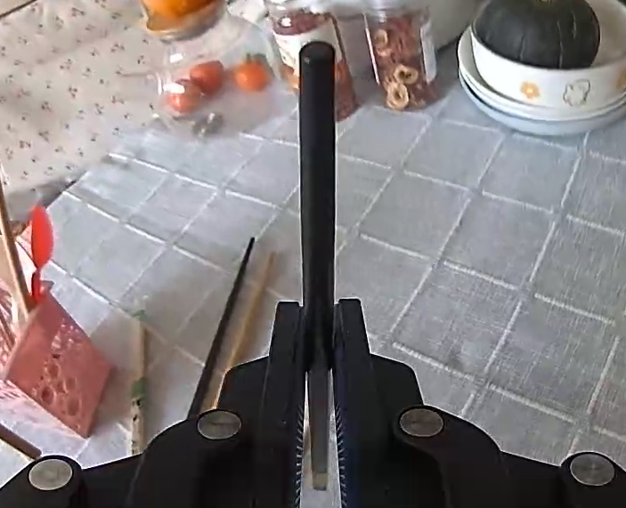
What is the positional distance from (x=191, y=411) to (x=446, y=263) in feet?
0.665

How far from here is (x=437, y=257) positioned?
0.387 m

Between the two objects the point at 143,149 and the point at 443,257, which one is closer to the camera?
the point at 443,257

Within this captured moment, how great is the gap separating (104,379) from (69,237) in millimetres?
182

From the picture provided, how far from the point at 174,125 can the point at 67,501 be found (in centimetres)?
55.0

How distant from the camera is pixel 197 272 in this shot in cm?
43.5

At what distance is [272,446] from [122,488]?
2.5 cm

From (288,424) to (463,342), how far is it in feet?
0.897

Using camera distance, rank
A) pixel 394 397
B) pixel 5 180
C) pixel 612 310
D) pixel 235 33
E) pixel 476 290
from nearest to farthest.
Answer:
1. pixel 394 397
2. pixel 612 310
3. pixel 476 290
4. pixel 235 33
5. pixel 5 180

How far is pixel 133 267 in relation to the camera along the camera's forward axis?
456 millimetres

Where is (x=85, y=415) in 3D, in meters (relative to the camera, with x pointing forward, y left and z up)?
(0.361, 0.163, -0.120)

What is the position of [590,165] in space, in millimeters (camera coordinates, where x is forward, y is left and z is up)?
(396, -223, 66)

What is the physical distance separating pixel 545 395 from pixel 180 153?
40.9cm

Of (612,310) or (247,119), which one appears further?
(247,119)

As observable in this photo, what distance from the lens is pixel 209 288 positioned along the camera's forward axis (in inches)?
16.63

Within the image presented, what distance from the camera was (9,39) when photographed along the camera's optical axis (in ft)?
2.040

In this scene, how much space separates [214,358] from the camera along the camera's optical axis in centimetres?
37.8

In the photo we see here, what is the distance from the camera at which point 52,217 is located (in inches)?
20.92

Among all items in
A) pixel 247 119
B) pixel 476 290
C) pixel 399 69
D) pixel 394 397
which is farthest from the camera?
pixel 247 119

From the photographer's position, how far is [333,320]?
0.118 m

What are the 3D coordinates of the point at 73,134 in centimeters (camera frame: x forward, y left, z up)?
(73.3, 35.1, 16.5)

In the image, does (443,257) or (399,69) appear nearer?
(443,257)

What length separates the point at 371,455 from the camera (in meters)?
0.081
